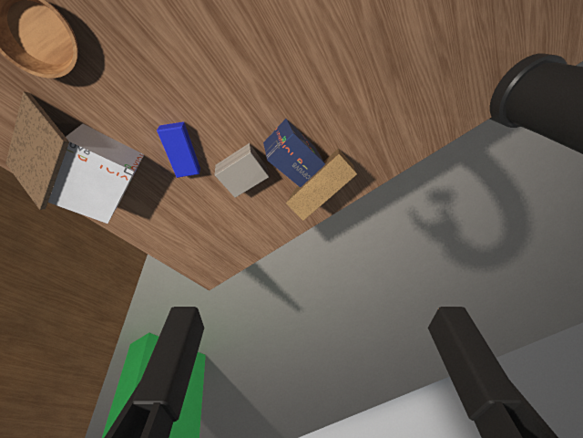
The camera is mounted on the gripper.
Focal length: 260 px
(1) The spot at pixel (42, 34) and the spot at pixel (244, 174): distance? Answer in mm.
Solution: around 226mm
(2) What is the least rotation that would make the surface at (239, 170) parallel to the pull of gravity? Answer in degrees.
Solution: around 90°
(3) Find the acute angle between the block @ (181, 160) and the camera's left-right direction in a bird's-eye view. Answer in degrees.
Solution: around 85°
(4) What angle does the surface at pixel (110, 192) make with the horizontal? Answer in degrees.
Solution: around 0°
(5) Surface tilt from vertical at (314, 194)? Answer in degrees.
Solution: around 63°
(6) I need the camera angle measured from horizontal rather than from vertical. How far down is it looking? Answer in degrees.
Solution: around 51°
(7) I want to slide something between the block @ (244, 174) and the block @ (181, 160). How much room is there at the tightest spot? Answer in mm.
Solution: around 20mm
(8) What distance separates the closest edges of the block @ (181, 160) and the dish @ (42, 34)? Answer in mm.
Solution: around 84mm
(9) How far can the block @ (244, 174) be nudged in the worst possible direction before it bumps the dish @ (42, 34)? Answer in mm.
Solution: around 163mm
